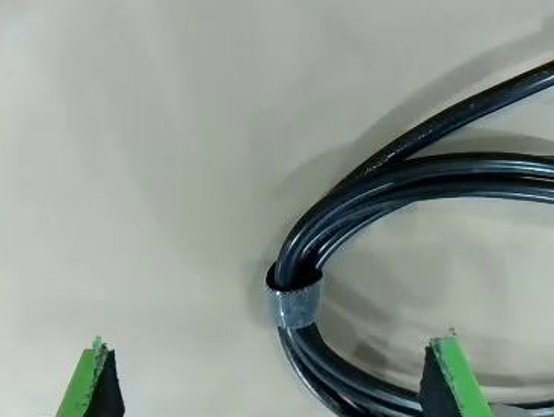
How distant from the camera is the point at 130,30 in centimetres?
15.0

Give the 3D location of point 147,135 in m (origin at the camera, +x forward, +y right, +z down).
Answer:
(0.162, -0.039, -0.022)

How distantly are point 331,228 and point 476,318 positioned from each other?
6.2 cm

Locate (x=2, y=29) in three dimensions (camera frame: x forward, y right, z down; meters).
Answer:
(0.155, -0.089, -0.058)

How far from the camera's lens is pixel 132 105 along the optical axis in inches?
6.26

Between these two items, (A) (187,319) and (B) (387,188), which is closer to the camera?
(B) (387,188)

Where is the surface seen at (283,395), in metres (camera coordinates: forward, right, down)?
(0.193, 0.002, 0.068)

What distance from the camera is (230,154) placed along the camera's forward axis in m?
0.16

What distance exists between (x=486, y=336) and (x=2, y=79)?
182mm

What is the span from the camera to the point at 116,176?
16.9cm

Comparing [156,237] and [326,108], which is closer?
[326,108]

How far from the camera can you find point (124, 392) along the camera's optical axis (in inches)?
8.09

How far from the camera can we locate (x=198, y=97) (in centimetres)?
15.5

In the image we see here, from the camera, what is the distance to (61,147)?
168 mm

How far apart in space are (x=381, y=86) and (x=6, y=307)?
16.4 centimetres

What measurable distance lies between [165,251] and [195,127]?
0.143 feet

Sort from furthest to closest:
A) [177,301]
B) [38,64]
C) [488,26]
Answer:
1. [177,301]
2. [38,64]
3. [488,26]

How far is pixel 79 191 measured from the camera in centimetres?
17.3

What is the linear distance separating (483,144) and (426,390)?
0.07m

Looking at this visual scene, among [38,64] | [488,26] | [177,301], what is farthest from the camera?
[177,301]

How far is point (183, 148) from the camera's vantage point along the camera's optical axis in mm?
162

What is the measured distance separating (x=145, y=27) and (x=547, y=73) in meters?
0.11
